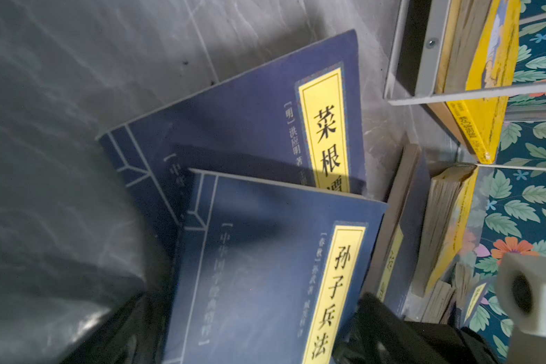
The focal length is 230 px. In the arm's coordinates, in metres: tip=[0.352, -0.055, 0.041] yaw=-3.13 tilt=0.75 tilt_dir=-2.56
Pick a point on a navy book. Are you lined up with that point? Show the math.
Navy book: at (277, 243)
Going straight down, the gripper lands at: (238, 296)
Offset right in the image ≈ 0.019 m
Offset up in the image ≈ 0.019 m
Image right, in the arm's axes = (cos(yaw), sin(yaw)) = (cos(-3.13), sin(-3.13)) = (-1.000, -0.012)
Image up, in the arm's axes = (-sin(yaw), cos(yaw)) = (0.012, -1.000)
Move = offset right · image right + offset up · image up = 0.019 · (-1.000, -0.012) + 0.019 · (0.012, -1.000) = (-0.019, -0.019) m
Target = tip + move = (0.352, -0.055) + (-0.019, -0.019) = (0.333, -0.074) m
Distance to move = √((-0.019)² + (-0.019)²) = 0.027 m
Lined up (within 0.02 m)? 0.027 ≥ 0.02, so no
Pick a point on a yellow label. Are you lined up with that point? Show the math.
Yellow label: at (321, 94)
Going straight down, the gripper lands at: (238, 296)
Offset right in the image ≈ 0.050 m
Offset up in the image ≈ 0.087 m
Image right, in the arm's axes = (cos(yaw), sin(yaw)) = (cos(-3.13), sin(-3.13)) = (-1.000, -0.012)
Image up, in the arm's axes = (-sin(yaw), cos(yaw)) = (0.012, -1.000)
Move = offset right · image right + offset up · image up = 0.050 · (-1.000, -0.012) + 0.087 · (0.012, -1.000) = (-0.049, -0.088) m
Target = tip + move = (0.352, -0.055) + (-0.049, -0.088) = (0.303, -0.143) m
Distance to move = √((-0.049)² + (-0.088)²) = 0.101 m
Lined up (within 0.02 m)? 0.101 ≥ 0.02, so no
